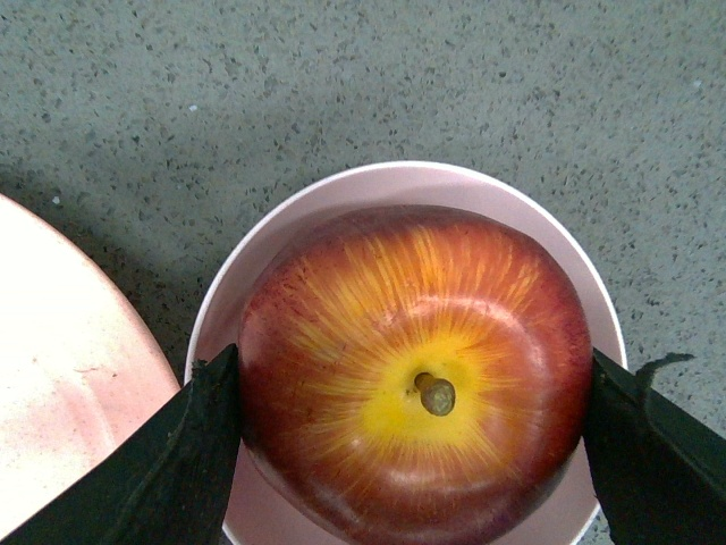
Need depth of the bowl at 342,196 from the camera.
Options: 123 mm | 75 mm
123 mm
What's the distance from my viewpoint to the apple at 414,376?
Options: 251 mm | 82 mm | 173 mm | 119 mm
82 mm
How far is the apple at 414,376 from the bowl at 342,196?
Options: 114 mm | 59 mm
59 mm
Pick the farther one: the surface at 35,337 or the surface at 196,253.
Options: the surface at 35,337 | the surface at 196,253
the surface at 196,253
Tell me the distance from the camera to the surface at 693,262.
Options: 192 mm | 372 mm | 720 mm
192 mm
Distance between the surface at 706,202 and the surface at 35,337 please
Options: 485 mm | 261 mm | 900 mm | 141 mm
261 mm
